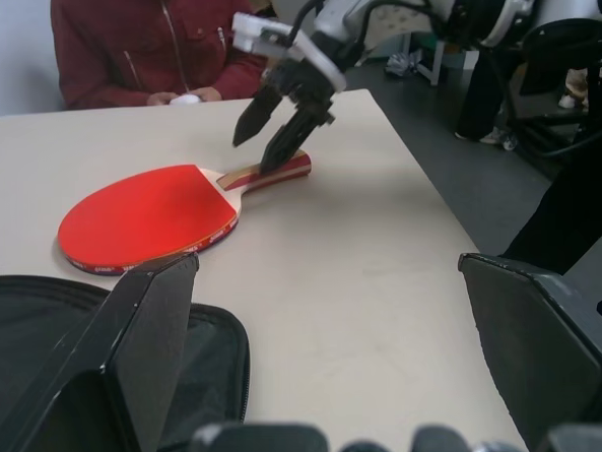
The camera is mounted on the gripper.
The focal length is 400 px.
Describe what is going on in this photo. A robot arm with a dark two-fingered gripper reaches over a white table toward the handle of a table tennis paddle. A black zippered case lies in the near left, and a person in a dark red jacket sits at the far side of the table. Dark gripper jaws frame the view at the left and right edges.
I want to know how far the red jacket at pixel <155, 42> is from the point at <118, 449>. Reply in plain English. 0.93 m or so.
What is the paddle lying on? A white table
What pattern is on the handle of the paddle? Lengthwise stripes
